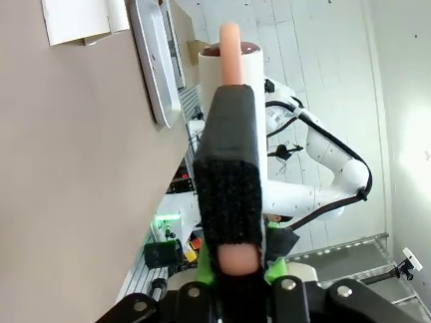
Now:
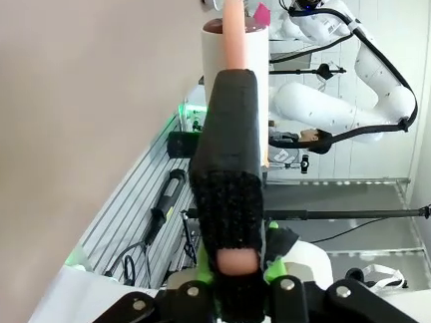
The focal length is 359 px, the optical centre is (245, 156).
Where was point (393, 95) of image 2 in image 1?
[346, 169]
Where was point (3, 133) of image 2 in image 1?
[14, 292]
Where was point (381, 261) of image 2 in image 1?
hidden
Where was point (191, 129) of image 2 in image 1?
[164, 238]
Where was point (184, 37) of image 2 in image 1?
[143, 162]
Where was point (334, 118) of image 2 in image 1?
[296, 203]
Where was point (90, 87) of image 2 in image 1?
[72, 235]
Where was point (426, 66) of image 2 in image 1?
[379, 122]
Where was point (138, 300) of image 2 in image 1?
on the gripper
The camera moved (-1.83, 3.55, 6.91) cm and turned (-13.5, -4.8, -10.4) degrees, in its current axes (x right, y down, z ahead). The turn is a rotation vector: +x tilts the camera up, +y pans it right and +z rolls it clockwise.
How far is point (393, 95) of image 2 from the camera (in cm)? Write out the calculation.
Match in image 1: (346, 169)
Lens distortion: too large to triangulate
Depth by eye ~ 106.0 cm
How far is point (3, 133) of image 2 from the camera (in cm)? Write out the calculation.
Match in image 1: (14, 292)
Lens distortion: too large to triangulate
Depth by eye ~ 22.1 cm
